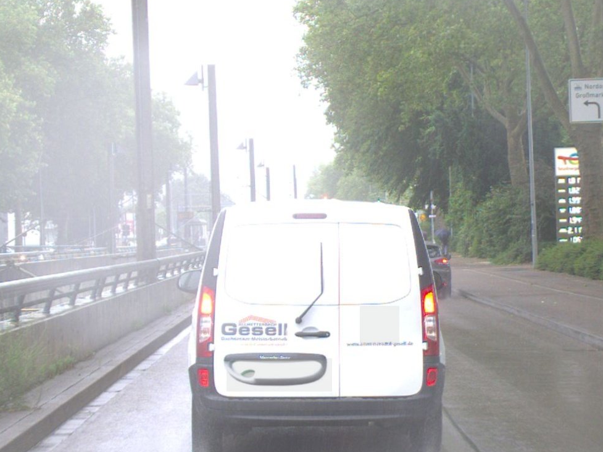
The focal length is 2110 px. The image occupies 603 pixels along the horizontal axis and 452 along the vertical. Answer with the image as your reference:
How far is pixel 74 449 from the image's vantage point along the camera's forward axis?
1523 centimetres

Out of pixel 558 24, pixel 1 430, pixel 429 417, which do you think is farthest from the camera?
pixel 558 24

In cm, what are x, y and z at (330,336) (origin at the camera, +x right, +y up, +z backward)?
(19, -71, -1362)

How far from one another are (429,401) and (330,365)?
0.68 m

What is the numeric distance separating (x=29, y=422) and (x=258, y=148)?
3.80m

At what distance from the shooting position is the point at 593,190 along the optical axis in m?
75.4

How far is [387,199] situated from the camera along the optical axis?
538 inches

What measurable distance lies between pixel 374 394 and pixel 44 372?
166 inches

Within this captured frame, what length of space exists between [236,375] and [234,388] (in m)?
0.08

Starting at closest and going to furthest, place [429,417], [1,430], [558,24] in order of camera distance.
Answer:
[429,417] < [1,430] < [558,24]

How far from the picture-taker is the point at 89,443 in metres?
16.1

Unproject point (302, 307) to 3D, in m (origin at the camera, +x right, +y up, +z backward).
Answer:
(0.00, -0.52, -13.62)

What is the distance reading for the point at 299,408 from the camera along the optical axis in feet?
44.6

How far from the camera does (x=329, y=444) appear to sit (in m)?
13.6

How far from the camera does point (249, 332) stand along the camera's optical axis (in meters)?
13.6

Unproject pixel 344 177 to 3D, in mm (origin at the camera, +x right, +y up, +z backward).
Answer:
(281, 312, -13687)

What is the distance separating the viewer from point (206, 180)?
1358cm

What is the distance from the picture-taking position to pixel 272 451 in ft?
44.3

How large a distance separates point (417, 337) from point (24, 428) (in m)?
3.69

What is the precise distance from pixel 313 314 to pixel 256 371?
0.52 m

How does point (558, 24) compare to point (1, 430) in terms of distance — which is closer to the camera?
point (1, 430)

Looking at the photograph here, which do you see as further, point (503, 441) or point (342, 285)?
point (503, 441)

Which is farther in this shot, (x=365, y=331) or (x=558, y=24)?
(x=558, y=24)
